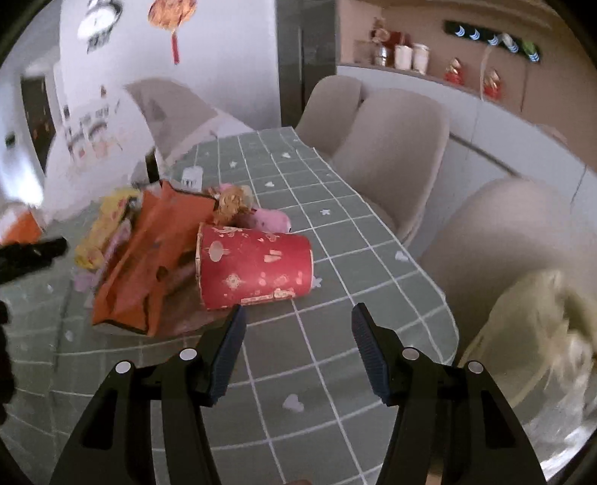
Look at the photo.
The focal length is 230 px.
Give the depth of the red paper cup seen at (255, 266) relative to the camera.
16.1 cm
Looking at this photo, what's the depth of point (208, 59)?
132.3 cm
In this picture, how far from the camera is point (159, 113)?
44.5 cm
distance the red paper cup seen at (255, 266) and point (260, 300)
3.2 cm
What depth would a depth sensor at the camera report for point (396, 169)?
72.4 cm
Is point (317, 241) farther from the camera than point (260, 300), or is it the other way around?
point (317, 241)
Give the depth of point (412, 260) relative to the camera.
23.2 cm
